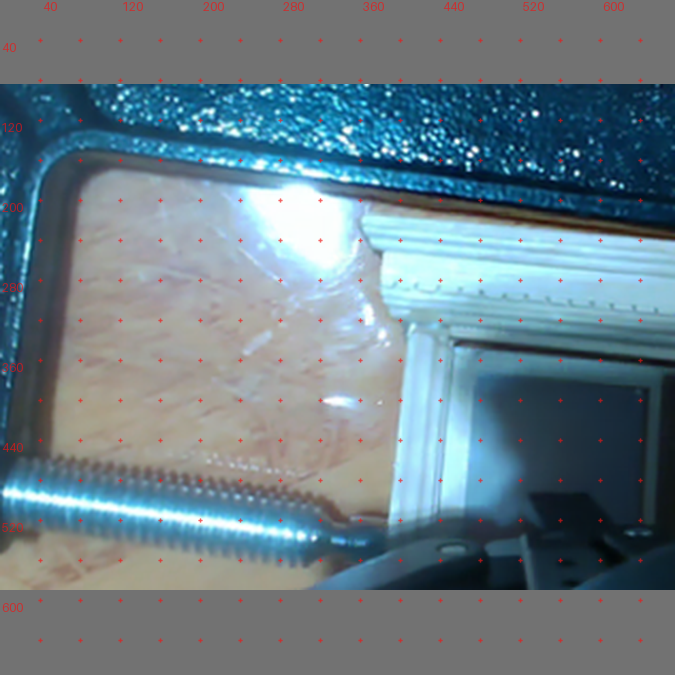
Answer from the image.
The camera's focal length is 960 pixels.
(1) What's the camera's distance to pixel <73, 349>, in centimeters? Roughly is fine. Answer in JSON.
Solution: {"value_cm": 24}
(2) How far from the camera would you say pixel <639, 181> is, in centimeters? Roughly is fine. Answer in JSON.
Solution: {"value_cm": 21}
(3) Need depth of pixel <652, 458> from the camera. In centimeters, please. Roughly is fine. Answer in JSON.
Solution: {"value_cm": 21}
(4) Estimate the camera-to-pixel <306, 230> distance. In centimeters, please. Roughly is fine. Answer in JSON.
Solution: {"value_cm": 23}
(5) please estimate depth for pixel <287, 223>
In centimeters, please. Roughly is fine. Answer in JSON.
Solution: {"value_cm": 23}
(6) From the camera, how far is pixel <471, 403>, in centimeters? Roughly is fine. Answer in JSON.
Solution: {"value_cm": 22}
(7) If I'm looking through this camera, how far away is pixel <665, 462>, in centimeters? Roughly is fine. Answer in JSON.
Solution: {"value_cm": 21}
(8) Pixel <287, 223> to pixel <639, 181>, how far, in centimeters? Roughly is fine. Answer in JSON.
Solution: {"value_cm": 8}
